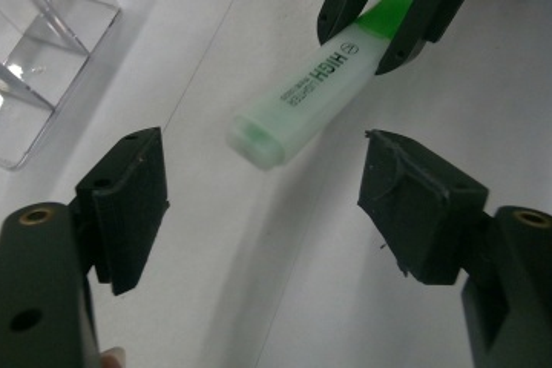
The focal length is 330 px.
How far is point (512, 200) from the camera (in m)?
0.153
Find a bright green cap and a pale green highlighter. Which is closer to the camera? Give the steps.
Bright green cap: pixel (381, 20), depth ≈ 14.1 cm
Pale green highlighter: pixel (276, 123), depth ≈ 11.4 cm
Comparison: 11.4 < 14.1
Closer to the camera: pale green highlighter
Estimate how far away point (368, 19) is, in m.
0.142
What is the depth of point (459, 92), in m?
0.173
